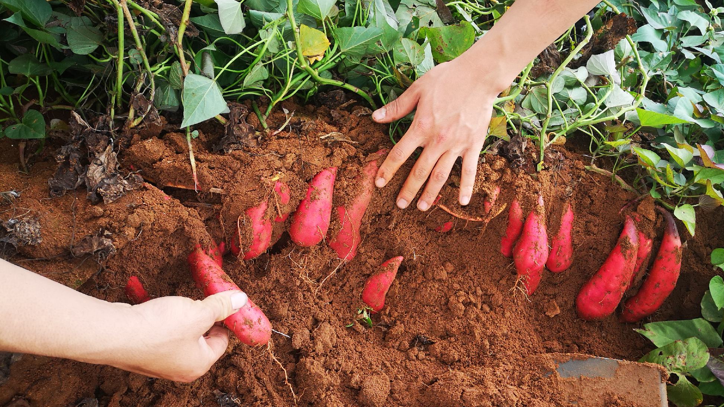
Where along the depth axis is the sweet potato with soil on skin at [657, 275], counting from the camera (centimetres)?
69.9 cm
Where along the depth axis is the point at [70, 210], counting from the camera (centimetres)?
54.2 cm
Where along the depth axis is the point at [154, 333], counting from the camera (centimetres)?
46.4 cm
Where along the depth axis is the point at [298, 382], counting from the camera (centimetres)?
60.5 cm
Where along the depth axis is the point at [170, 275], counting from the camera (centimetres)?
59.9 cm
